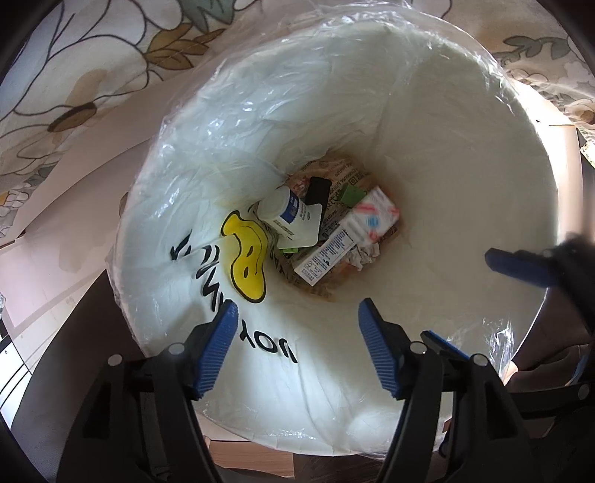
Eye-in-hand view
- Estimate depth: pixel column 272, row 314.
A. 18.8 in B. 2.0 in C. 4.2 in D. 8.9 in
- D
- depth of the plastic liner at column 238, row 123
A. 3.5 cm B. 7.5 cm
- B
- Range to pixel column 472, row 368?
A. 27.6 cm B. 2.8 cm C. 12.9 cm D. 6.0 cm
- D
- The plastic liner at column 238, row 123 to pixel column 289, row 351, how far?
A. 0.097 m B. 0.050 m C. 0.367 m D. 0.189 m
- D
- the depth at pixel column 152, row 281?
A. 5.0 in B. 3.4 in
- B
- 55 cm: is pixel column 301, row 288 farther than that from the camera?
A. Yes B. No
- B
